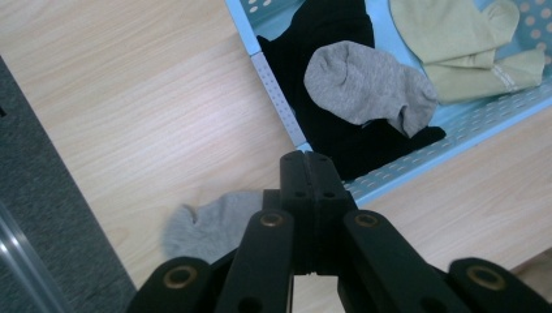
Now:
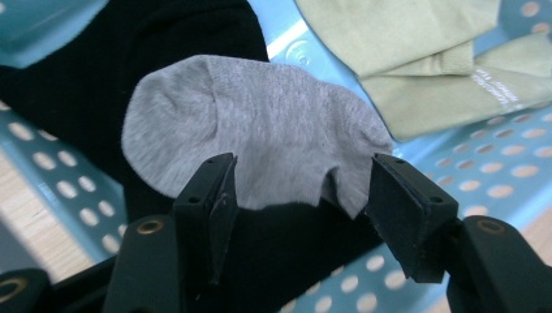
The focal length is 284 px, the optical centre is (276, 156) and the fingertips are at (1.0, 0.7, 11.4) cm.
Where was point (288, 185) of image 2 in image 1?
[378, 114]
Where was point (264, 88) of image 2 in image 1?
[371, 62]
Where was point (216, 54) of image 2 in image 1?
[353, 41]
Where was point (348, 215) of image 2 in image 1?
[407, 135]
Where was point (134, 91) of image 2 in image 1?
[313, 54]
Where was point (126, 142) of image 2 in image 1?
[306, 78]
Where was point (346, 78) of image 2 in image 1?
[415, 64]
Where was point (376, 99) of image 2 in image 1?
[431, 78]
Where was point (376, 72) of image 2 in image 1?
[434, 61]
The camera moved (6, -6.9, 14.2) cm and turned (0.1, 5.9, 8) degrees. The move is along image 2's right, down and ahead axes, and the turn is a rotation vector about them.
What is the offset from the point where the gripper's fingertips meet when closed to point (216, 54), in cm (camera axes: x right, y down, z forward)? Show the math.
Same point in image 1: (353, 41)
Lens distortion: small
Corrected for the turn = (353, 41) rotated by (-0.1, -5.9, -8) degrees = (306, 36)
Disparity in x = 306 - 216 = 90 px
Pixels from centre = 306 - 276 = 30 px
Depth = (focal length * move right - pixels from centre * move ahead) / disparity = (284 * 6 - 30 * 14.2) / 90 = (1704 - 426) / 90 = 1278 / 90 = 14.2 cm
Right of the camera = (x - centre x) * depth / focal length = (216 - 276) * 14.2 / 284 = -3.0 cm
Down from the camera = (y - centre y) * depth / focal length = (54 - 156) * 14.2 / 284 = -5.1 cm
Offset = (right, down, depth) - fingertips = (-3.0, -5.1, 14.2) - (1.0, 0.7, 11.4) = (-4.0, -5.8, 2.8) cm
Between the fingers? no
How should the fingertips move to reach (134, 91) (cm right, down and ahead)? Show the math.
Same point in image 1: (313, 54)
Lens distortion: small
Corrected for the turn = (313, 54) rotated by (-0.1, -5.9, -8) degrees = (269, 53)
Disparity in x = 269 - 134 = 135 px
Pixels from centre = 269 - 276 = -7 px
Depth = (focal length * move right - pixels from centre * move ahead) / disparity = (284 * 6 - (-7) * 14.2) / 135 = (1704 - (-99.4)) / 135 = 1803.4 / 135 = 13.4 cm
Right of the camera = (x - centre x) * depth / focal length = (134 - 276) * 13.4 / 284 = -6.7 cm
Down from the camera = (y - centre y) * depth / focal length = (91 - 156) * 13.4 / 284 = -3.1 cm
Offset = (right, down, depth) - fingertips = (-6.7, -3.1, 13.4) - (1.0, 0.7, 11.4) = (-7.7, -3.8, 2.0) cm
Between the fingers? no
